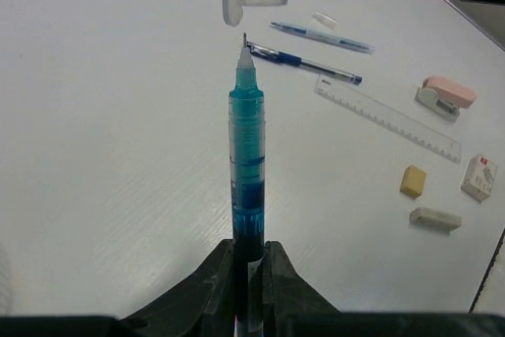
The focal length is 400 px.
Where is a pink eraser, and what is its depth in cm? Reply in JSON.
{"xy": [447, 94], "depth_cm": 50.9}
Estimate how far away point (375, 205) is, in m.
0.438
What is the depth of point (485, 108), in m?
0.567
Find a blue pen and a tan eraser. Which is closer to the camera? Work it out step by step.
Blue pen: at (247, 180), depth: about 10.9 cm
Tan eraser: at (412, 180), depth: about 45.7 cm
Comparison: 10.9 < 45.7
Closer: blue pen
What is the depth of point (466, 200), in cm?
48.4
